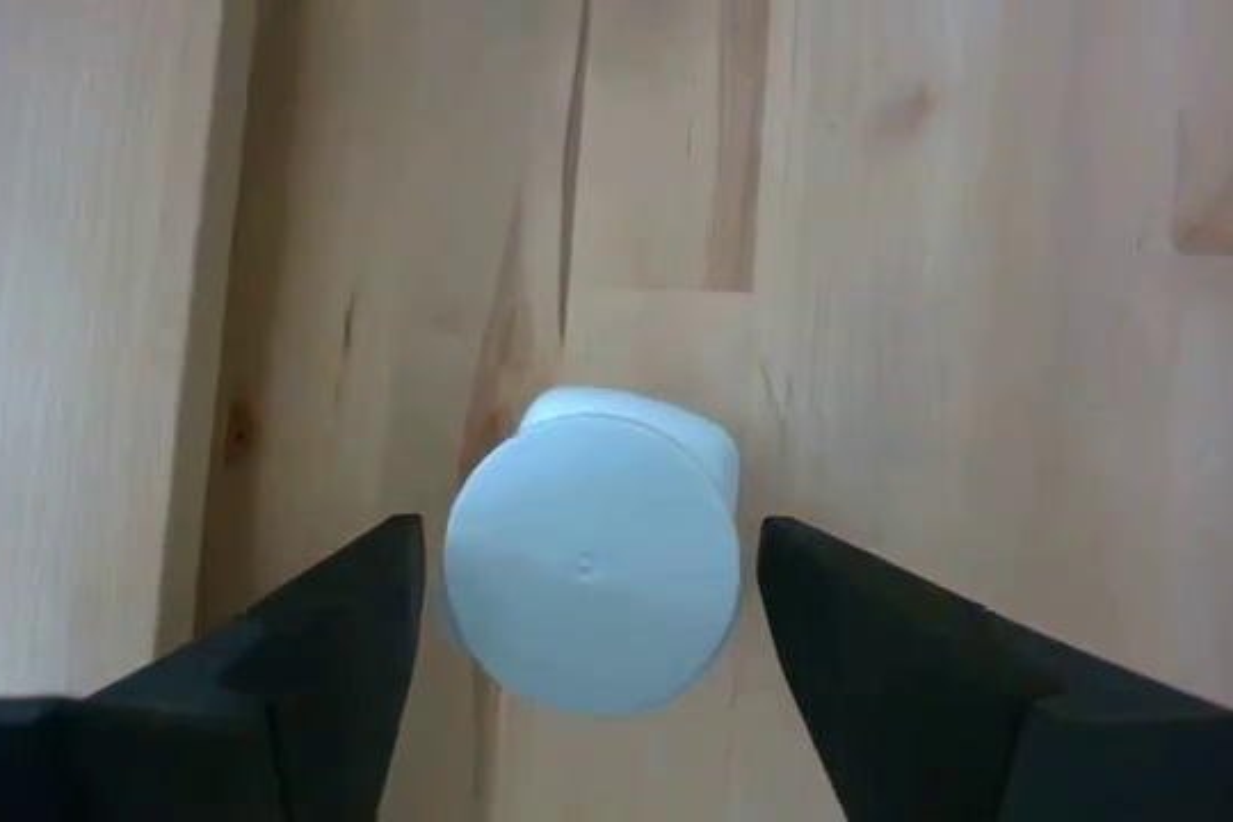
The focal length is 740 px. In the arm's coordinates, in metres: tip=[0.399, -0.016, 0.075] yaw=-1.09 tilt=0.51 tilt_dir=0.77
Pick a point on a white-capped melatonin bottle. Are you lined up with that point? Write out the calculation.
White-capped melatonin bottle: at (594, 560)
Going straight down, the gripper lands at: (595, 547)
Error right in the picture ≈ 0.000 m
Error up in the picture ≈ -0.001 m
Picture right, in the arm's axes = (cos(yaw), sin(yaw)) = (cos(-1.09), sin(-1.09)) = (0.462, -0.887)
Picture up, in the arm's axes = (-sin(yaw), cos(yaw)) = (0.887, 0.462)
Move = error right * picture right + error up * picture up = 0.000 * (0.462, -0.887) + (-0.001) * (0.887, 0.462) = (-0.001, 0.000) m
Goal = tip + move = (0.399, -0.016) + (-0.001, 0.000) = (0.398, -0.016) m
Length of the move = sqrt((-0.001)^2 + 0.000^2) = 0.001 m
Lined up (within 0.02 m)? 0.001 < 0.02, so yes
